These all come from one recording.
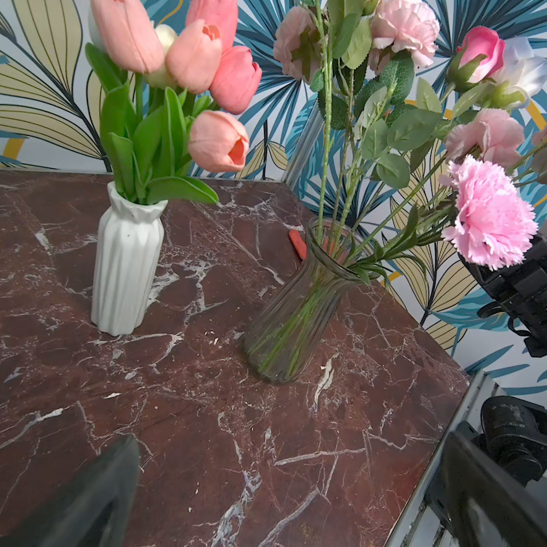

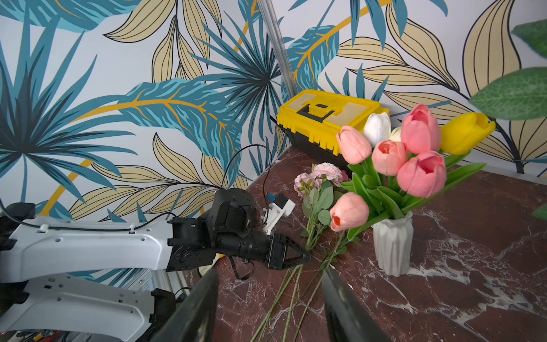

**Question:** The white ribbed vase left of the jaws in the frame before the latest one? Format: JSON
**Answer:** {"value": true}

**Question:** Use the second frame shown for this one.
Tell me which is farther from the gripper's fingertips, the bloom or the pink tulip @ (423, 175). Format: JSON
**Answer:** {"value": "bloom"}

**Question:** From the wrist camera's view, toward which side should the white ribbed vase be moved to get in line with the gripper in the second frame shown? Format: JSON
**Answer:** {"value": "left"}

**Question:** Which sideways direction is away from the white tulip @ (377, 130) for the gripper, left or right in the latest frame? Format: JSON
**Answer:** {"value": "left"}

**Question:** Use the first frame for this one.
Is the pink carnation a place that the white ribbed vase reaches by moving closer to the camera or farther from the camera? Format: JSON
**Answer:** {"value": "closer"}

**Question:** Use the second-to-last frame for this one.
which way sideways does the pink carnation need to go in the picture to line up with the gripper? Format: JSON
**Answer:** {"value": "left"}

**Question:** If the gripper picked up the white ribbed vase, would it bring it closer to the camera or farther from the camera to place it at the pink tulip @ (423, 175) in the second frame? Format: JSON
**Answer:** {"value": "closer"}

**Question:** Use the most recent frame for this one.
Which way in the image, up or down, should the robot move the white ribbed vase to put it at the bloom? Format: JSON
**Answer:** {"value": "up"}

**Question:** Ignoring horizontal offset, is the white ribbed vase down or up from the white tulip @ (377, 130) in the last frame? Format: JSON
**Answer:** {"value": "down"}

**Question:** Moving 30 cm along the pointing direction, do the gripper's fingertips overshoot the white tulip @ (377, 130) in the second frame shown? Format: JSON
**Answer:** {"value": true}

